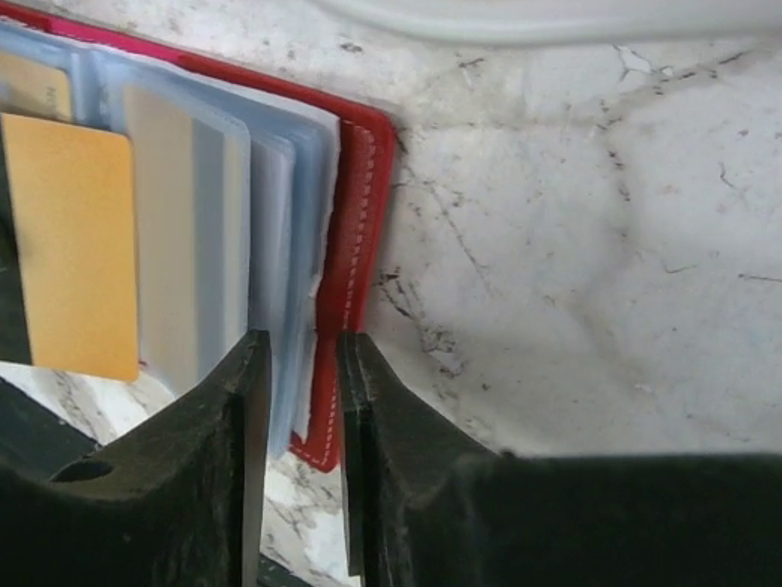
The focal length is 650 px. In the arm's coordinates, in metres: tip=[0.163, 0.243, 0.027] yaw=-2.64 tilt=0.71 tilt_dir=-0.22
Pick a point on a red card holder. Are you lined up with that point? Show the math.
Red card holder: at (368, 132)
Where the gripper would land if lowered straight down: (324, 328)
Error right in the picture ~ 0.009 m
Error up in the picture ~ 0.048 m
Picture right, in the arm's axes = (cos(yaw), sin(yaw)) = (cos(-2.64), sin(-2.64)) = (-0.877, -0.481)
Picture up, in the arm's axes = (-sin(yaw), cos(yaw)) = (0.481, -0.877)
Move = error right * picture right + error up * picture up = 0.009 * (-0.877, -0.481) + 0.048 * (0.481, -0.877) = (0.015, -0.046) m
New position = tip + move = (0.163, 0.243) + (0.015, -0.046) = (0.178, 0.197) m
Length of the move = sqrt(0.015**2 + (-0.046)**2) = 0.048 m
Lined up (within 0.02 m)? 0.048 >= 0.02, so no
